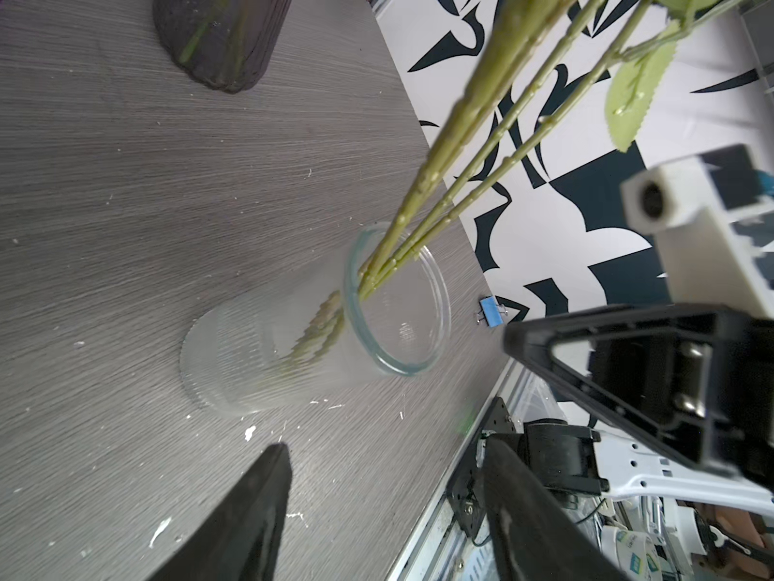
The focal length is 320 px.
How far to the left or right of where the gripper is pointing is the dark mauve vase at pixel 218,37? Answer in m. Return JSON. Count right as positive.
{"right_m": -0.146}
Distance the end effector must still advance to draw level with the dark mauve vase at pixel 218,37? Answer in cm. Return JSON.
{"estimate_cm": 29.5}
